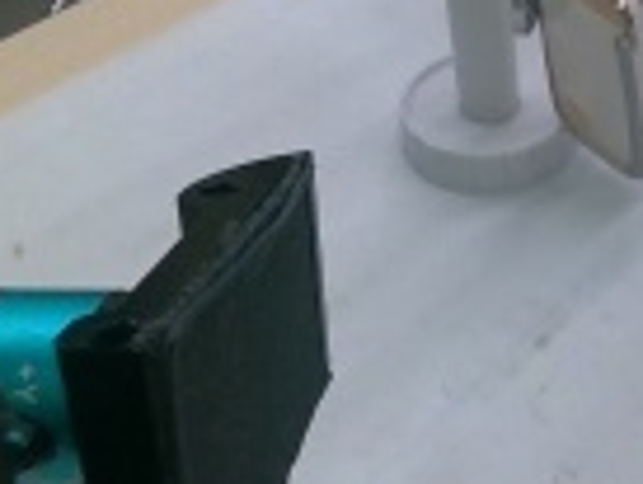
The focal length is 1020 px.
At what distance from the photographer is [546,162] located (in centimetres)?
31.2

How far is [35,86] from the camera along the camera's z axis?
40.4 cm

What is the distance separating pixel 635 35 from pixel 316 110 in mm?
134

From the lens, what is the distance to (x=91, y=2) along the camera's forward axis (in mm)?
439

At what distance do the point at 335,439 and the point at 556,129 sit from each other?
11.9cm

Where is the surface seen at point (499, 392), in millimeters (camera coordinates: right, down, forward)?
(46, 39, 263)

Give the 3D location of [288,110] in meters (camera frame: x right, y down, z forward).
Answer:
(-0.010, -0.046, 0.363)

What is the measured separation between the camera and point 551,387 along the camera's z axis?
260mm

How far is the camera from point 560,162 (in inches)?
12.41

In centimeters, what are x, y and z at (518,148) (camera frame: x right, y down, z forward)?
(6.0, -2.9, 30.8)

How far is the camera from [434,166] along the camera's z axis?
0.32 meters

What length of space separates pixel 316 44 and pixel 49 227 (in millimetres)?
115

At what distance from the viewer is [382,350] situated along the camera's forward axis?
28.1cm

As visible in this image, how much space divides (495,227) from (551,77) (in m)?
0.05

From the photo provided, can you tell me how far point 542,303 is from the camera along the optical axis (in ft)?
0.92

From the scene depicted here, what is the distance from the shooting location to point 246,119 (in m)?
0.36
